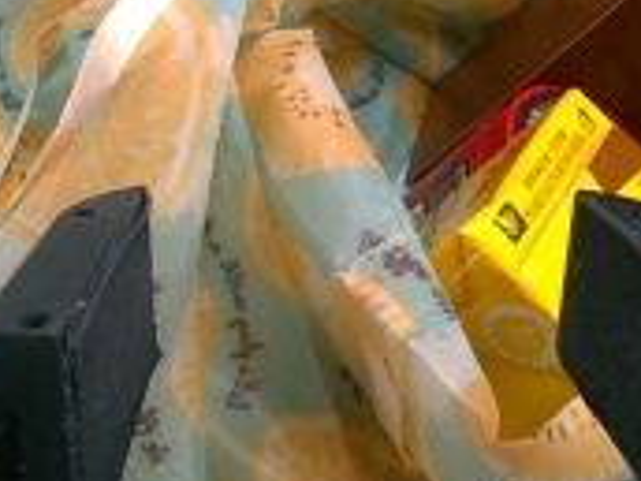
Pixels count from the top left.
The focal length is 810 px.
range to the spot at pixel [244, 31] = 16 centimeters
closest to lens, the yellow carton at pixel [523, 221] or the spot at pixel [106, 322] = the spot at pixel [106, 322]
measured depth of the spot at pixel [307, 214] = 14 centimeters
